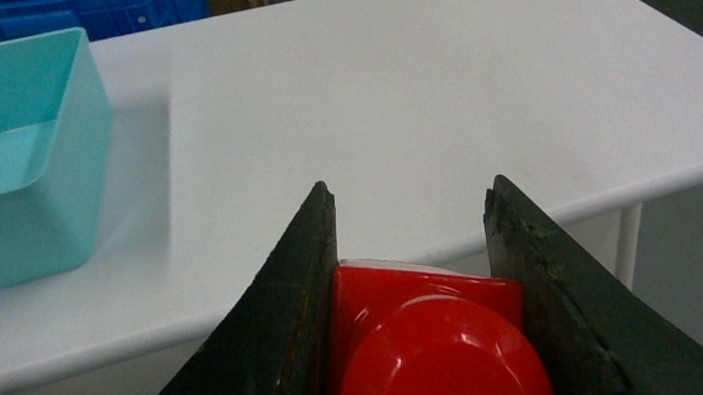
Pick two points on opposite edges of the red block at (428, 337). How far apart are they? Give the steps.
Real size ≈ 2.9 cm
Edges: (331, 337), (525, 337)
Size in the image = 525 - 331 = 194 px
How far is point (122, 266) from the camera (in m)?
0.414
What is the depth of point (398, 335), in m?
0.067
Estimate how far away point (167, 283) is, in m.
0.400
